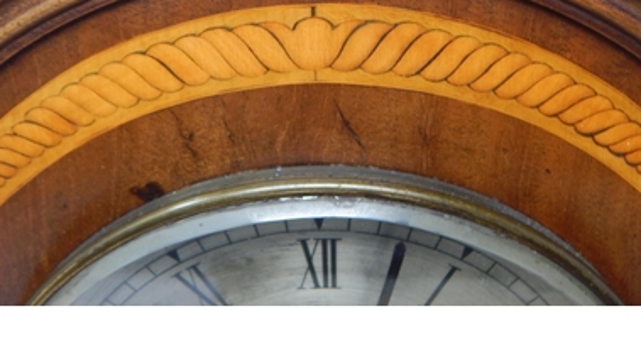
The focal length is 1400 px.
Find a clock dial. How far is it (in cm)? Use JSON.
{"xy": [325, 250], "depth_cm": 32.3}
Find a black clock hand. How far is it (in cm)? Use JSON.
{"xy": [393, 274], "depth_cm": 32.4}
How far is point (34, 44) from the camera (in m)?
0.314
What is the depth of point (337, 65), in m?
0.316
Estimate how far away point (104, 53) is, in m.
0.314
